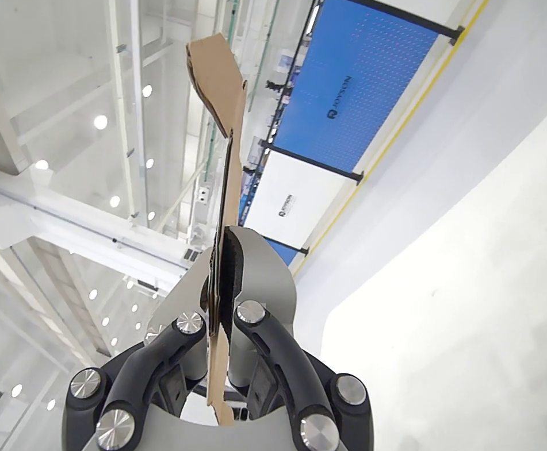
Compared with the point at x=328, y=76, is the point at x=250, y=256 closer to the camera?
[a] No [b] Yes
b
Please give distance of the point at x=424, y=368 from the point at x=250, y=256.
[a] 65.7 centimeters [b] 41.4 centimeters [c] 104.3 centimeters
b
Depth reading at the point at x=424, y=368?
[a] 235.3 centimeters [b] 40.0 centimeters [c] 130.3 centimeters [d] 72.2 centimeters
b
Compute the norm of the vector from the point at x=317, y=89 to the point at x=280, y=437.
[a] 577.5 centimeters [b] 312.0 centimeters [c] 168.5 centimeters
b
